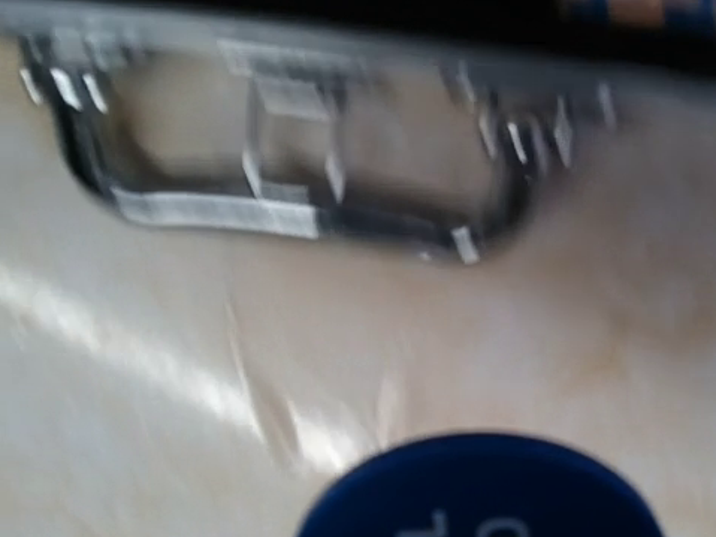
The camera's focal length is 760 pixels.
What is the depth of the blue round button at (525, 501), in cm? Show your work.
True span ≈ 3.6 cm
Opposite edges: (320, 501), (642, 501)
Span in pixels = 642 - 320 = 322 px
Distance from the camera = focal length · true span / span in pixels = 760 · 3.6 / 322 = 8.5 cm
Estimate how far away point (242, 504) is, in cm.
18.4
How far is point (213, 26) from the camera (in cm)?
13.6
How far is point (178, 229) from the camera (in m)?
0.175
